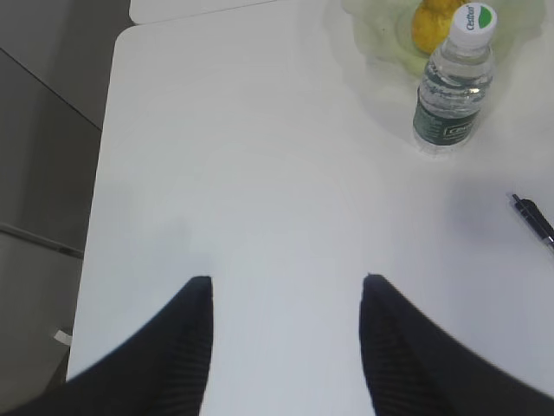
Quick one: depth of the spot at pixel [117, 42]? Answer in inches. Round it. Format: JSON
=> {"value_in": 25}
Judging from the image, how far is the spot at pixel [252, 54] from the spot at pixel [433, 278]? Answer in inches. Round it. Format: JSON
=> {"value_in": 14}
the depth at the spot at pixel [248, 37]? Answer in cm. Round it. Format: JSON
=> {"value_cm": 59}
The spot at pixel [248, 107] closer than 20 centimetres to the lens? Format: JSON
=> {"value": false}
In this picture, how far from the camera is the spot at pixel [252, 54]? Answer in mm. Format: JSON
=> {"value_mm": 578}
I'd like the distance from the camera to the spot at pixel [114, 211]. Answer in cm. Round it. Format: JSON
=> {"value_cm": 53}
